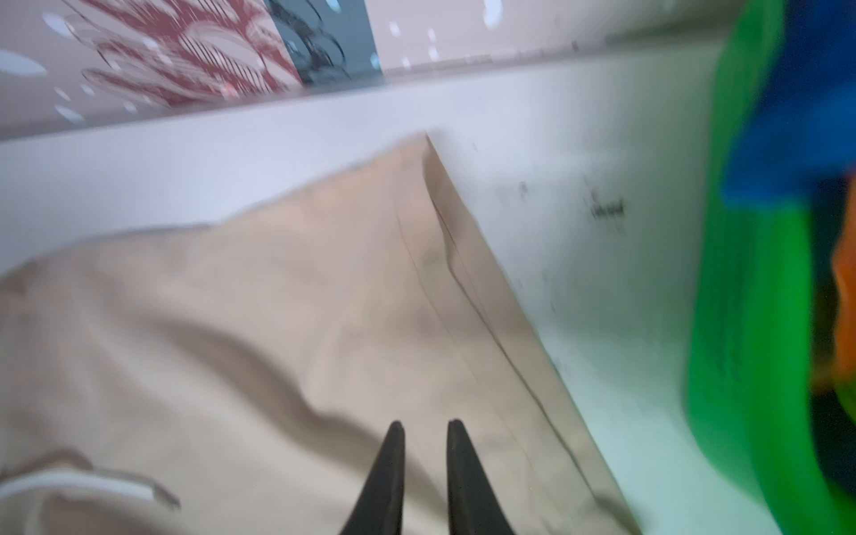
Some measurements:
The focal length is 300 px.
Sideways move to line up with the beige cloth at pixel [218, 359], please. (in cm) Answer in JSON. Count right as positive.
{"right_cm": -15.0}
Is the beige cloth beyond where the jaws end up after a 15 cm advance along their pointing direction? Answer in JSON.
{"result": false}
